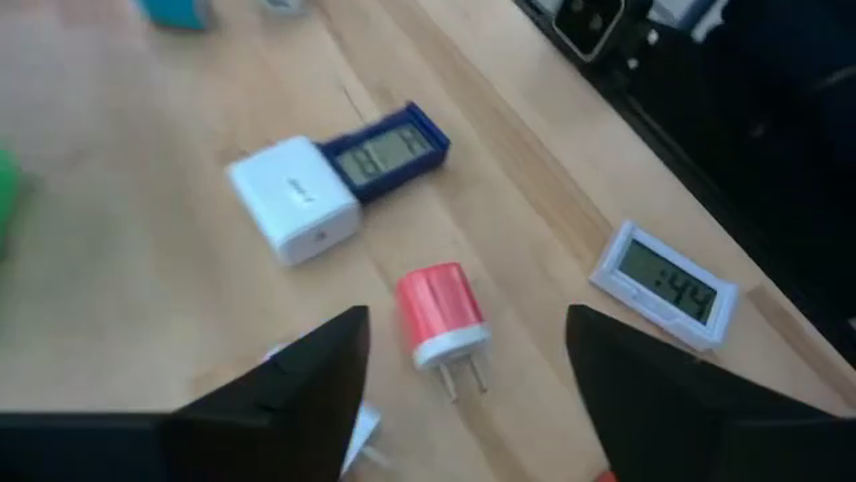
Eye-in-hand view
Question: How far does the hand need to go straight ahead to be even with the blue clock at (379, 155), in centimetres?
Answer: ~11.7 centimetres

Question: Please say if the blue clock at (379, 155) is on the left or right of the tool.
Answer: left

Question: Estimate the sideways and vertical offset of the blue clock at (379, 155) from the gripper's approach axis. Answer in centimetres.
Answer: left by 3.6 centimetres, up by 2.4 centimetres

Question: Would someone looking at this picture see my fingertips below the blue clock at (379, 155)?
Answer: yes

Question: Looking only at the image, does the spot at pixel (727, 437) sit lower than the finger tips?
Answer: yes

